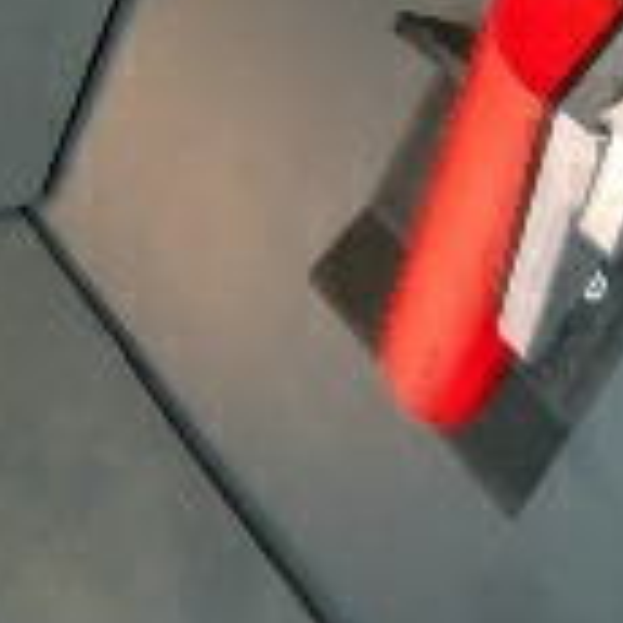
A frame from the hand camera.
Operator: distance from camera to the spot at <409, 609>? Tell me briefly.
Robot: About 42.7 centimetres from the camera.
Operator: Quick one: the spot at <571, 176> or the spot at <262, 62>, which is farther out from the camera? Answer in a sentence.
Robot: It's the spot at <262, 62>.
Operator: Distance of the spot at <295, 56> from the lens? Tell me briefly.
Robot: Close to 41.7 centimetres.
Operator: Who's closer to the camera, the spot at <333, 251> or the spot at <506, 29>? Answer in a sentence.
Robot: I'd say the spot at <506, 29>.
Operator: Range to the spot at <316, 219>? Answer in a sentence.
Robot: It's 42.3 centimetres away.
